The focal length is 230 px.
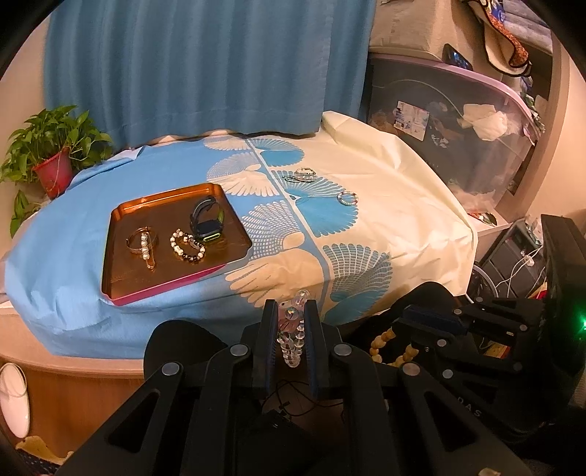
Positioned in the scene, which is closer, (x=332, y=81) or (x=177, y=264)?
(x=177, y=264)

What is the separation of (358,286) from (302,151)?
1.646 feet

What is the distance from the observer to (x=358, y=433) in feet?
0.126

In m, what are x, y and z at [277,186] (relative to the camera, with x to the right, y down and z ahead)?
(-0.032, -0.144, 0.511)

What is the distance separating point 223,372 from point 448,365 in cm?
13.3

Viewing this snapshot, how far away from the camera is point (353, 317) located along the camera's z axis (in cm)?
49.5

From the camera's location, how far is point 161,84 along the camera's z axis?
0.535 meters

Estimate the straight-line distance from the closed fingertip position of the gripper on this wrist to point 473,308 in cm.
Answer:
15.0

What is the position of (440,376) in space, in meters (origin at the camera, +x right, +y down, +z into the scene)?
(0.090, 0.077, 0.098)

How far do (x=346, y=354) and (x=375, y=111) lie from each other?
99.7 centimetres

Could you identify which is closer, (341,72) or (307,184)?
(307,184)

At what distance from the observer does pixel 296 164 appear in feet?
2.035

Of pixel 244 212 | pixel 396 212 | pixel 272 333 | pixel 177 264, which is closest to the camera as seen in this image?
pixel 272 333

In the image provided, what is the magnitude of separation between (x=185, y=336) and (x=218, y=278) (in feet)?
0.313

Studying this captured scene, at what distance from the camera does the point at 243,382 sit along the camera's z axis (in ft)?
0.207

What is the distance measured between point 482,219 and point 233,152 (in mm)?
876

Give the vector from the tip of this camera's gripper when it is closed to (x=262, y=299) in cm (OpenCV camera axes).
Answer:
(-4.4, 4.3, 21.0)

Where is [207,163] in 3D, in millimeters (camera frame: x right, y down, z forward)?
(-239, -243, 577)

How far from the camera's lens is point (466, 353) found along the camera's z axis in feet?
0.334

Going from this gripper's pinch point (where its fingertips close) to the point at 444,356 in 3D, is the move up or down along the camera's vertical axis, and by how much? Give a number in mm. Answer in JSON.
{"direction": "down", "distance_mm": 35}

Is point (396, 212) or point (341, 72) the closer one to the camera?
point (396, 212)

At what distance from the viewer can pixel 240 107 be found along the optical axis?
0.667 m

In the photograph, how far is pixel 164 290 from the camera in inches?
10.81

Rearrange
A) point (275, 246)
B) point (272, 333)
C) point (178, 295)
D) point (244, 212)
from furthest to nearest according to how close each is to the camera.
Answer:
point (244, 212) → point (275, 246) → point (178, 295) → point (272, 333)

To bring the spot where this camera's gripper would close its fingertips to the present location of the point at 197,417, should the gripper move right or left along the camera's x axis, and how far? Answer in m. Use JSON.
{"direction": "left", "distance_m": 0.024}

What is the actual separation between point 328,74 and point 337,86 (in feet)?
0.222

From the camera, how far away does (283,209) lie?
443 mm
